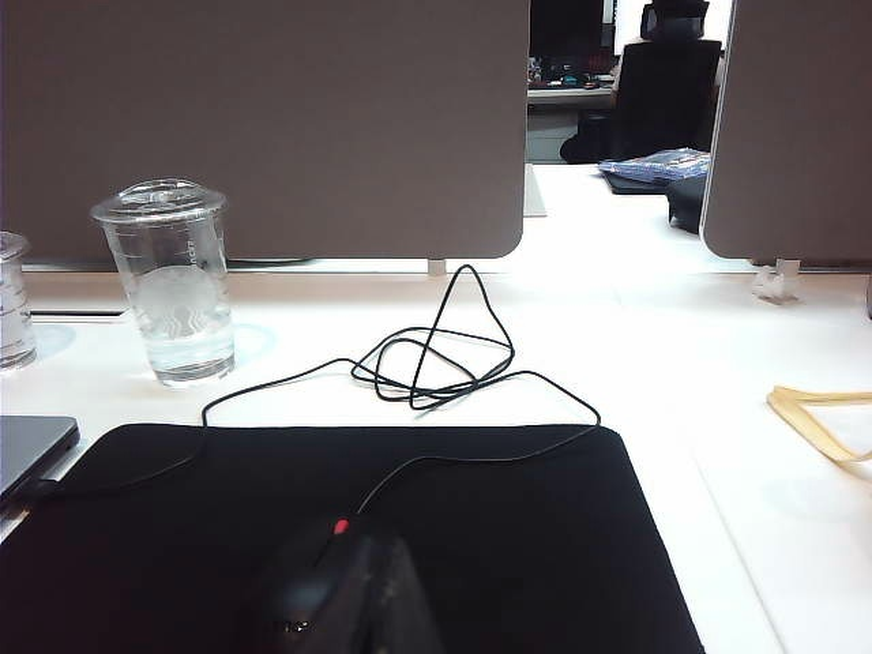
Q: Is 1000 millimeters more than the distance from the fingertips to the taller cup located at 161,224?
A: yes
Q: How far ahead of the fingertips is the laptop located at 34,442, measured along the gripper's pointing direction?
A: 23.7 centimeters.
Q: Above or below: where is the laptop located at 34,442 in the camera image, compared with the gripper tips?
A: In the camera image, the laptop located at 34,442 is above the gripper tips.
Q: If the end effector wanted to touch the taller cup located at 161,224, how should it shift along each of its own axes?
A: It's 20.0 centimeters left, 8.9 centimeters down and 34.9 centimeters forward.
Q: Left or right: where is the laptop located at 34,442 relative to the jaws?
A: Should be left.
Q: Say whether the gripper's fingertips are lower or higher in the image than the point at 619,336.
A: The gripper's fingertips are lower in the image.
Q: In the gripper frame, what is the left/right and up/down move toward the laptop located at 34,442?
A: The alignment correction needed for the laptop located at 34,442 in gripper coordinates is 26.2 centimeters left and 19.4 centimeters down.
